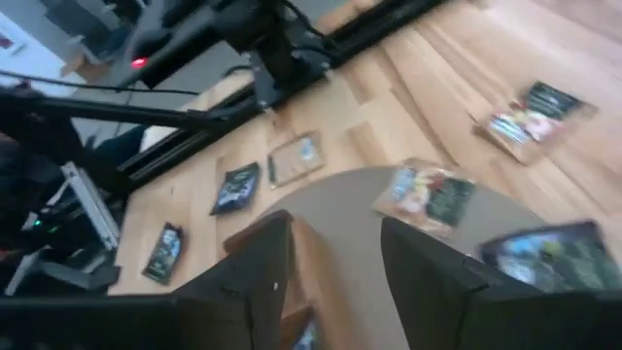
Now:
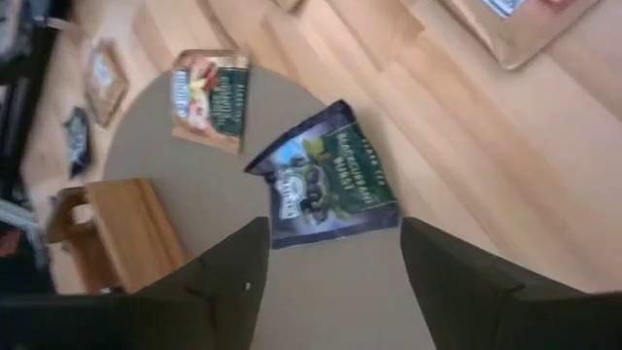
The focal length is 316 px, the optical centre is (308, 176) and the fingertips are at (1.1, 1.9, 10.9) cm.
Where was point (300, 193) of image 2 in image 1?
[530, 278]
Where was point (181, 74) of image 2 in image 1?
[407, 170]
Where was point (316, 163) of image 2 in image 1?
[545, 261]
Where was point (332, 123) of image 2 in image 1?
[576, 236]
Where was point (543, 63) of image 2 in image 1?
out of view
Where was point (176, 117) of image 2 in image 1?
[387, 197]
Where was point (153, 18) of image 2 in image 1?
[375, 132]
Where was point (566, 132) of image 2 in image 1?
out of view
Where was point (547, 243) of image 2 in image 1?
out of view
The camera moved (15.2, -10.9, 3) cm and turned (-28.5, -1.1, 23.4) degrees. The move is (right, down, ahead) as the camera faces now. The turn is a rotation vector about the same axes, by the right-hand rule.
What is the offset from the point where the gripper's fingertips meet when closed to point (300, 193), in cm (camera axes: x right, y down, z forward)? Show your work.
Match in image 1: (530, 278)
Lens distortion: small
Corrected for the turn = (530, 278) rotated by (28.5, 1.1, -23.4) degrees = (538, 18)
Disparity in x = 538 − 300 = 238 px
Pixels from centre = 538 − 308 = 230 px
Depth = (focal length × move right − pixels from centre × move ahead) ÷ disparity = (316 × 15.2 − 230 × 3) ÷ 238 = (4803.2 − 690) ÷ 238 = 4113.2 ÷ 238 = 17.3 cm
Right of the camera = (x − centre x) × depth ÷ focal length = (300 − 308) × 17.3 ÷ 316 = -0.4 cm
Down from the camera = (y − centre y) × depth ÷ focal length = (193 − 176) × 17.3 ÷ 316 = 0.9 cm
Offset = (right, down, depth) − fingertips = (-0.4, 0.9, 17.3) − (1.1, 1.9, 10.9) = (-1.5, -1.0, 6.4) cm
If I closed now, would that point be between the fingertips? no
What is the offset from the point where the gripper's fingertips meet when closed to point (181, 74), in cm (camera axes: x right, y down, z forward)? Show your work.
Match in image 1: (407, 170)
Lens distortion: small
Corrected for the turn = (407, 170) rotated by (28.5, 1.1, -23.4) degrees = (384, -51)
Disparity in x = 384 − 181 = 203 px
Pixels from centre = 384 − 308 = 76 px
Depth = (focal length × move right − pixels from centre × move ahead) ÷ disparity = (316 × 15.2 − 76 × 3) ÷ 203 = (4803.2 − 228) ÷ 203 = 4575.2 ÷ 203 = 22.5 cm
Right of the camera = (x − centre x) × depth ÷ focal length = (181 − 308) × 22.5 ÷ 316 = -9.0 cm
Down from the camera = (y − centre y) × depth ÷ focal length = (74 − 176) × 22.5 ÷ 316 = -7.3 cm
Offset = (right, down, depth) − fingertips = (-9.0, -7.3, 22.5) − (1.1, 1.9, 10.9) = (-10.1, -9.2, 11.6) cm
If I closed now, would that point be between the fingertips? no
